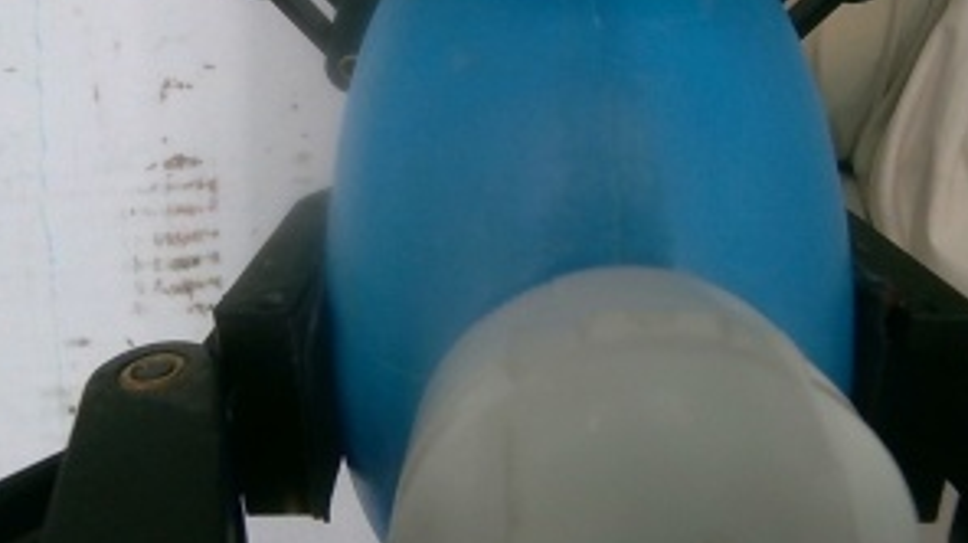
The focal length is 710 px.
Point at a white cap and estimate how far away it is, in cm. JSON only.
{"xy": [639, 446], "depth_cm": 5.2}
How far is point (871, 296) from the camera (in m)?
0.081
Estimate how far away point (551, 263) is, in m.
0.069
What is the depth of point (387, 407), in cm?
7.6
